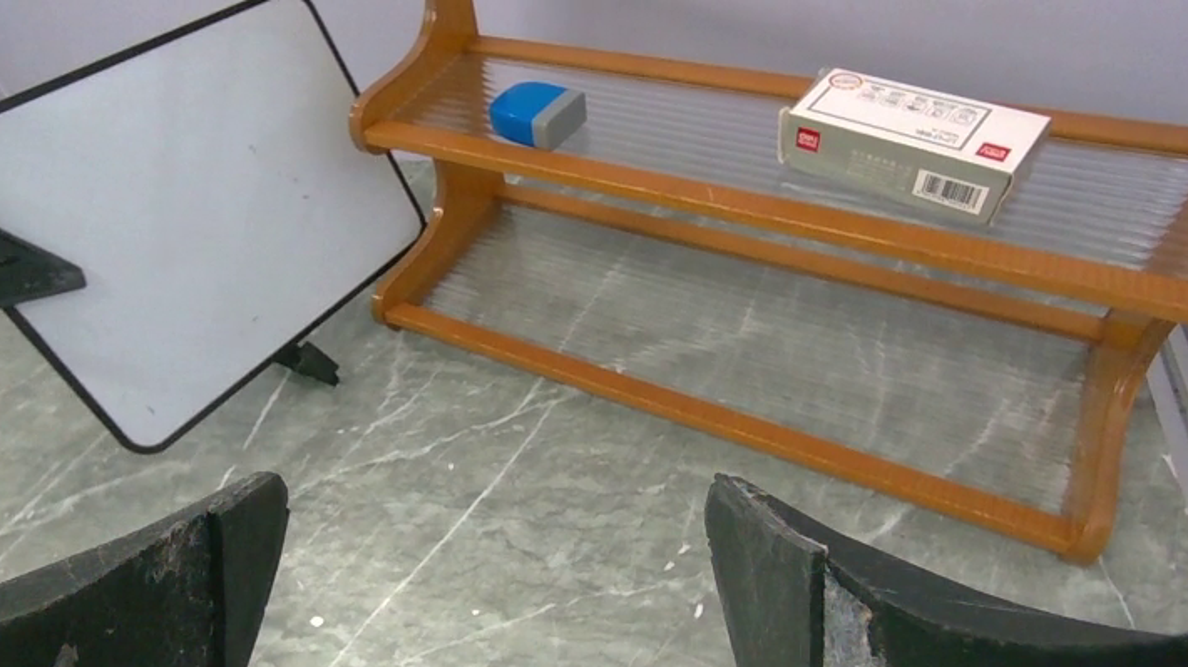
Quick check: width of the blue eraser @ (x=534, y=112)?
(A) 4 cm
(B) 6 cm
B

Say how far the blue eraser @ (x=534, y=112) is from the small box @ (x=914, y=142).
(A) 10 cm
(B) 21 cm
B

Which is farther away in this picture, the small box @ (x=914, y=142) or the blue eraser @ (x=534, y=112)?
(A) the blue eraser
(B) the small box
A

